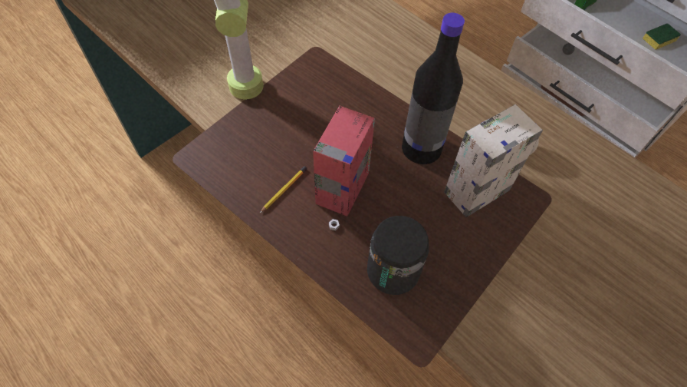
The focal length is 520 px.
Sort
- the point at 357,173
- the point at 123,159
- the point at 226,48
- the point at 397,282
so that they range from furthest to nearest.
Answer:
1. the point at 123,159
2. the point at 226,48
3. the point at 357,173
4. the point at 397,282

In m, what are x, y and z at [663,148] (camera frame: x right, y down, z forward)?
(1.100, -0.154, 1.801)

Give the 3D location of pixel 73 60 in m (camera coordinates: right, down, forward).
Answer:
(-1.009, -0.497, 1.957)

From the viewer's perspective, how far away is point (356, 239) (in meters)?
0.888

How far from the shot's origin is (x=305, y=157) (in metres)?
0.975

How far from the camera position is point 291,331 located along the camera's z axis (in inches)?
56.91

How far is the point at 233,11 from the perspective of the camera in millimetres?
871

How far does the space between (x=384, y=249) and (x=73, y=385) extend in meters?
1.058

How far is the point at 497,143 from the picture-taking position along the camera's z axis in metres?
0.780

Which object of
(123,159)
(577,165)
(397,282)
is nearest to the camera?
(397,282)

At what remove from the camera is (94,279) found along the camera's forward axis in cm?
151.1

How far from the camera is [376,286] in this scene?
83.0 cm

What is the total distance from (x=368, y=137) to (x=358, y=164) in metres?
0.045

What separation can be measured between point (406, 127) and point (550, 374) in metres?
0.458

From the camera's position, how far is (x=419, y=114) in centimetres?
86.5

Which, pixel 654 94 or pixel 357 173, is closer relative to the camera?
pixel 357 173

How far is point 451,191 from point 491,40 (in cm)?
135.0

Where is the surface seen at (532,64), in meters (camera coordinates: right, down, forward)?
(0.633, -0.430, 1.757)

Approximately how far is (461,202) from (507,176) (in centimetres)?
8.7

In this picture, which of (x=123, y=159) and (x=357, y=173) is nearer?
(x=357, y=173)

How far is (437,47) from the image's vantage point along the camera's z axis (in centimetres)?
77.3

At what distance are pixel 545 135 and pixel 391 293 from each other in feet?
1.490
